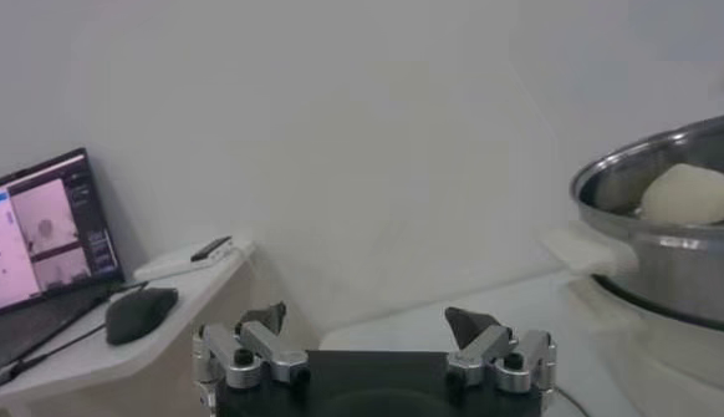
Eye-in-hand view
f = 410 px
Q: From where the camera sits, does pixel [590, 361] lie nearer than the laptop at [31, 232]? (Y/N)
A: Y
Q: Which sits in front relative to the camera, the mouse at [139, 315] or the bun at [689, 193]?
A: bun
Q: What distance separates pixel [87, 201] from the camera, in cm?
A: 70.8
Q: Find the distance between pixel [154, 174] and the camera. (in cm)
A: 71.2
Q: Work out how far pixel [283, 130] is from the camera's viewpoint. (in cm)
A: 67.0
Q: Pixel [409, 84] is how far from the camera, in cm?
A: 63.3
